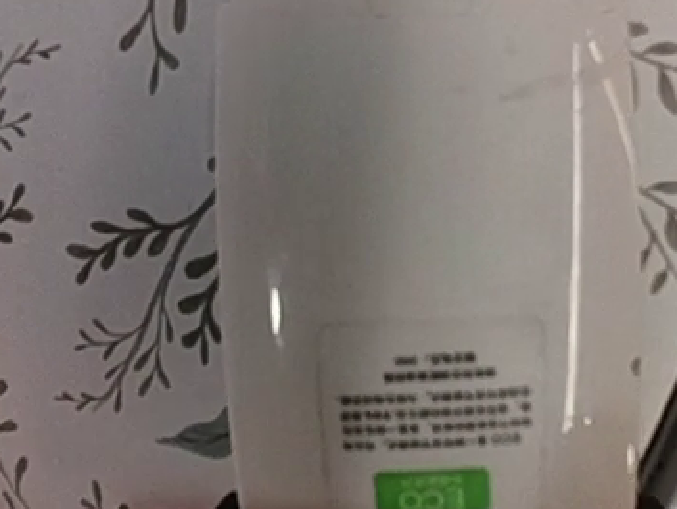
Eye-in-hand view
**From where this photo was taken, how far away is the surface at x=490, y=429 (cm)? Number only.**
7.9

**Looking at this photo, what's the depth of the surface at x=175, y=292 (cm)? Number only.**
12.5

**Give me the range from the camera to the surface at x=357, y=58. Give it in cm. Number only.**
7.9

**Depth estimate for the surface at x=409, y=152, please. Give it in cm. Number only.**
7.9

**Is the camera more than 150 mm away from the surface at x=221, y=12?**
no

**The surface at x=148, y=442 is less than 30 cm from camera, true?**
yes

